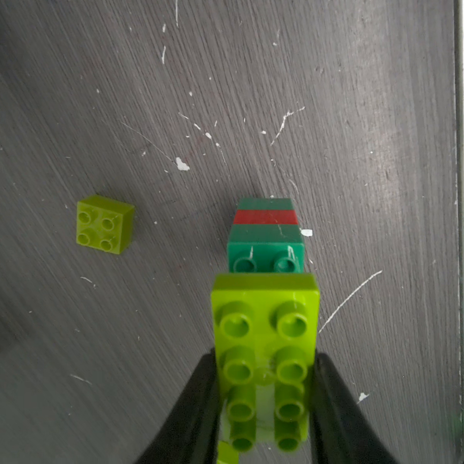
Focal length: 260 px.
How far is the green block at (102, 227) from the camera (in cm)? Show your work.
Physical size: about 3.5 cm
Endpoints: (97, 248), (110, 199)
Size in pixels = sqrt((110 - 97)^2 + (248 - 199)^2) = 51 px
Depth = focal length * physical size / size in pixels = 260 * 3.5 / 51 = 17.8 cm
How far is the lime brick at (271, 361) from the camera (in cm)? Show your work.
Physical size: about 2.6 cm
Endpoints: (216, 363), (313, 361)
Size in pixels = sqrt((313 - 216)^2 + (363 - 361)^2) = 97 px
Depth = focal length * physical size / size in pixels = 260 * 2.6 / 97 = 7.0 cm
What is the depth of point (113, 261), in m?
0.21
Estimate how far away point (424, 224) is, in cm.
20.2
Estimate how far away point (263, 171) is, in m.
0.19
